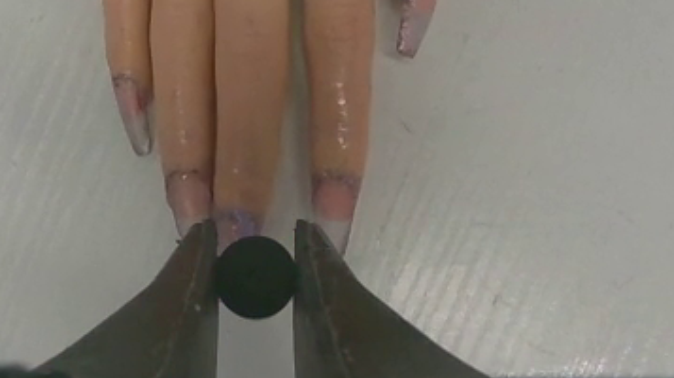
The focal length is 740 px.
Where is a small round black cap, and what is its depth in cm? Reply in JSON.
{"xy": [255, 269], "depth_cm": 12.9}
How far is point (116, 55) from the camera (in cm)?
18.4
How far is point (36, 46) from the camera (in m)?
0.194
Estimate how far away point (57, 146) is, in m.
0.191
